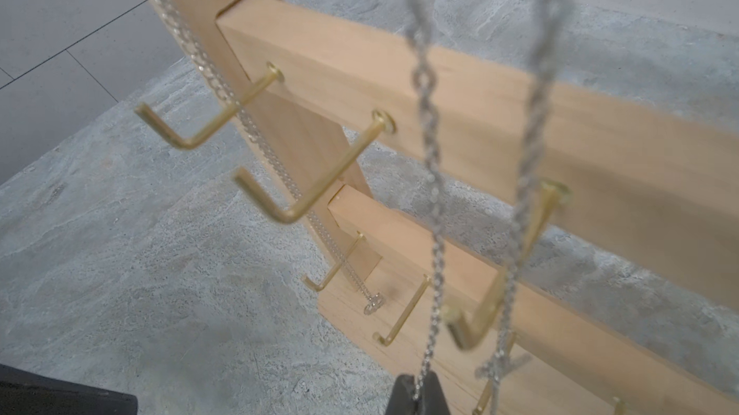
sideways move needed to align with the jewelry display stand at (635, 169)? No need to be exact. Tell me briefly. Roughly 3 centimetres to the right.
Per the end effector's camera, does it need to go up or down to point at the jewelry display stand at (635, 169)? Tell me briefly. Up in the wrist-cam view.
